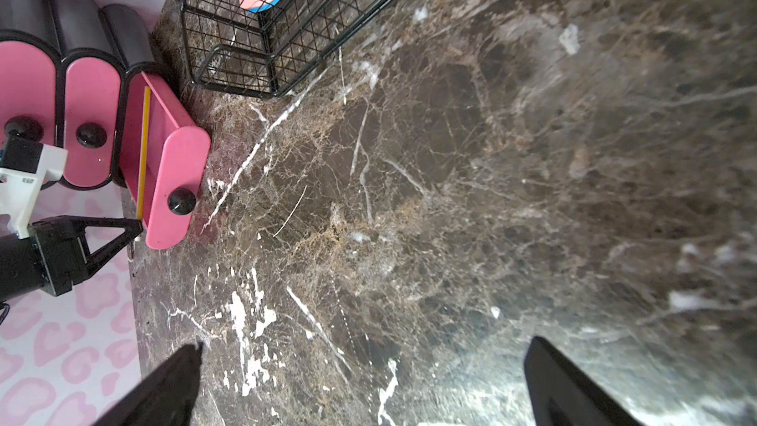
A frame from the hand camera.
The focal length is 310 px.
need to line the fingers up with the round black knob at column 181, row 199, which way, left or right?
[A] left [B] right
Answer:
A
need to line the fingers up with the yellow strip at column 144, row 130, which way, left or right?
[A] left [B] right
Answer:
A
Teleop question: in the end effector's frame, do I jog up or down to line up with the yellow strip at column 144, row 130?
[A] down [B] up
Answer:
A
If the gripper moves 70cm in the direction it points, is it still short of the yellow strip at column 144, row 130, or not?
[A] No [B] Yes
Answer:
A
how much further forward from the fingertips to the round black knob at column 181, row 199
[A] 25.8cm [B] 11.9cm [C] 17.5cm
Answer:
A
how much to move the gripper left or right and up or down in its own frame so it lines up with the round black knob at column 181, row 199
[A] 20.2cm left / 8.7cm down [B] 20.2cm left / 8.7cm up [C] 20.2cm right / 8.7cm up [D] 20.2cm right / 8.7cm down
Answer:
A
